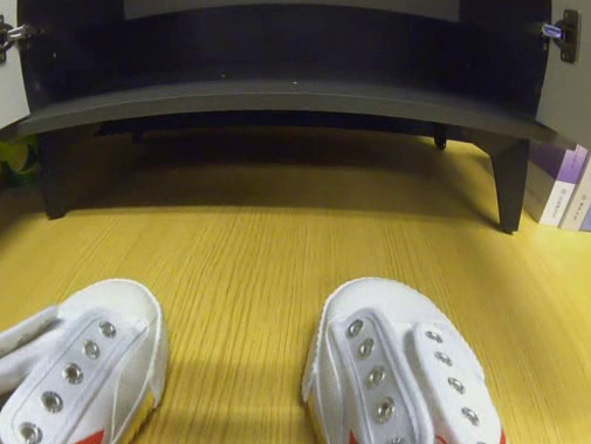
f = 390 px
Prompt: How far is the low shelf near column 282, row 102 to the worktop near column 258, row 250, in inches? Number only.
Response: 5.2

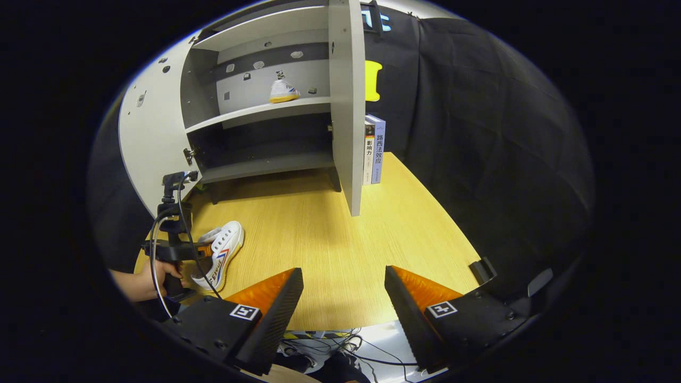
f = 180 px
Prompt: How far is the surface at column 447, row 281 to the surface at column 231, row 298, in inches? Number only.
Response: 15.9

